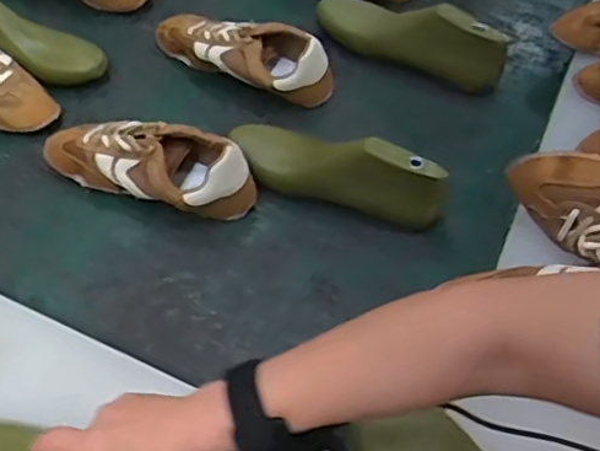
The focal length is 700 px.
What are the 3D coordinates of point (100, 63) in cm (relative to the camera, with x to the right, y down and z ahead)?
(-25.4, -20.6, 87.3)

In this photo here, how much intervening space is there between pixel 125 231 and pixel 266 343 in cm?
20.0

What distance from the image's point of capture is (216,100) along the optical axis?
87.5 cm

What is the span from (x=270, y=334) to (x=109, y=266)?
0.598 ft

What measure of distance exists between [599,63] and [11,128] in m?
0.696

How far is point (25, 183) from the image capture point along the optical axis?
78.6 cm

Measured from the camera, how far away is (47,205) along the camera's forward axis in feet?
2.529

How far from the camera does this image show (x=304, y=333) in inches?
27.24

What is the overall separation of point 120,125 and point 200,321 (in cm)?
24.2

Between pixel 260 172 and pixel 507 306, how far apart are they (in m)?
0.437

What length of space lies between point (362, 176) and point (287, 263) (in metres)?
0.131

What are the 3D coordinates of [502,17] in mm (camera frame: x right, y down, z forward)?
(288, -296, 1002)

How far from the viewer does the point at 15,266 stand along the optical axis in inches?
28.00

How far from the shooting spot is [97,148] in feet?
2.458

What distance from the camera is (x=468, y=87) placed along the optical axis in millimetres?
871

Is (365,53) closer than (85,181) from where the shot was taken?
No

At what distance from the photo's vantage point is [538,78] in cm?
93.8

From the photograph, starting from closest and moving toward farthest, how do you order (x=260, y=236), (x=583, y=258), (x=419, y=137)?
(x=583, y=258), (x=260, y=236), (x=419, y=137)

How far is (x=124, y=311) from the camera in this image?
2.271ft

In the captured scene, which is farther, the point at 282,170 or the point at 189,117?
the point at 189,117

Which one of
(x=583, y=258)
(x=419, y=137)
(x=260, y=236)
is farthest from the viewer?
(x=419, y=137)

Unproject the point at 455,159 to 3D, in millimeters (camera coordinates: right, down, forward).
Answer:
(180, -77, 813)

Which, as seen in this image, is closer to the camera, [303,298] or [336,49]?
[303,298]
